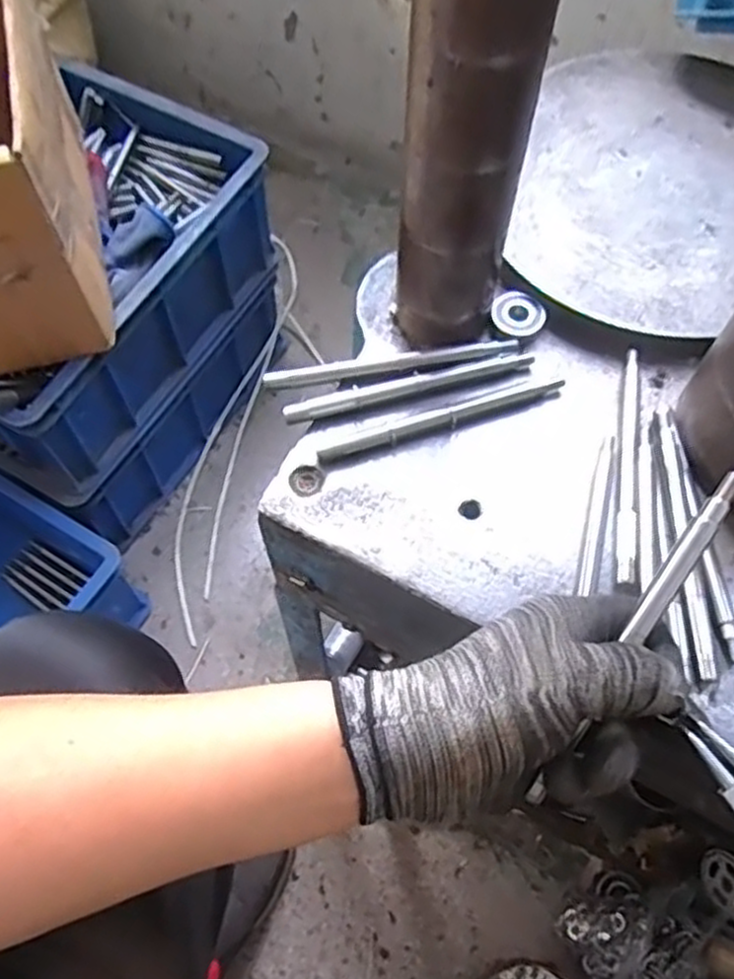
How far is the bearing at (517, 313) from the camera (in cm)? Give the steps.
Opposite edges: (489, 316), (547, 316)
True size: about 3.8 cm
Apparent size = 547 - 489 = 58 px
Focal length: about 750 px
Depth = focal length * true size / apparent size = 750 * 3.8 / 58 = 49.1 cm
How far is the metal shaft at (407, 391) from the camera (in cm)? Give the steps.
Opposite edges: (283, 417), (533, 360)
True size: about 16.4 cm
Apparent size = sqrt((533 - 283)^2 + (417 - 360)^2) = 256 px
Depth = focal length * true size / apparent size = 750 * 16.4 / 256 = 48.0 cm
